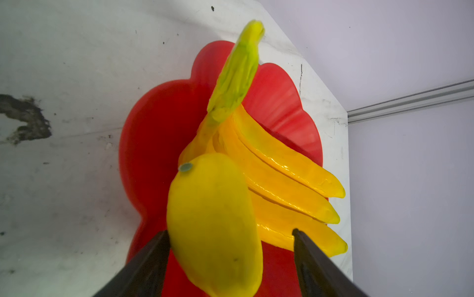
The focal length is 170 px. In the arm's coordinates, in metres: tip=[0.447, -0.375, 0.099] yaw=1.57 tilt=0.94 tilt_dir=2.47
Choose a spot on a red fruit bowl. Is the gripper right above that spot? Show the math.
Red fruit bowl: pixel (165, 118)
Spot straight below the gripper: (231, 243)
Offset right in the picture ~ -0.034 m
Offset up in the picture ~ 0.070 m
Picture right, in the arm's axes = (cos(yaw), sin(yaw)) = (cos(1.57), sin(1.57)) = (0.001, 1.000)
Picture up, in the arm's axes = (-sin(yaw), cos(yaw)) = (-1.000, 0.001)
Move = offset right * picture right + offset up * picture up = -0.034 * (0.001, 1.000) + 0.070 * (-1.000, 0.001) = (-0.070, -0.034) m
New position = tip + move = (0.447, -0.375) + (-0.070, -0.034) = (0.377, -0.409) m
Length of the move = sqrt((-0.070)**2 + (-0.034)**2) = 0.078 m
Lined up (within 0.02 m)? 0.078 >= 0.02, so no
